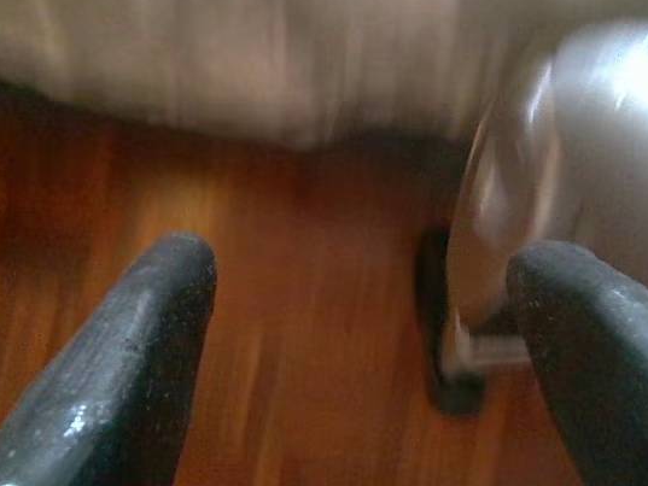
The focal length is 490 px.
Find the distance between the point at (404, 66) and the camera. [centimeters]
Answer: It's roughly 28.2 centimeters from the lens.
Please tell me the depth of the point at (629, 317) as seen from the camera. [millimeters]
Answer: Looks like 68 millimeters.
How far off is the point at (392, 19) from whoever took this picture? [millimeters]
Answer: 245 millimeters or so.
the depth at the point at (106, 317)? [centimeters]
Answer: It's 6.7 centimeters away.
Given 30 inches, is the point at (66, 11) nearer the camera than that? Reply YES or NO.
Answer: YES
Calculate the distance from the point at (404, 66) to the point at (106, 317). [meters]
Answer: About 0.255 meters, straight-line.
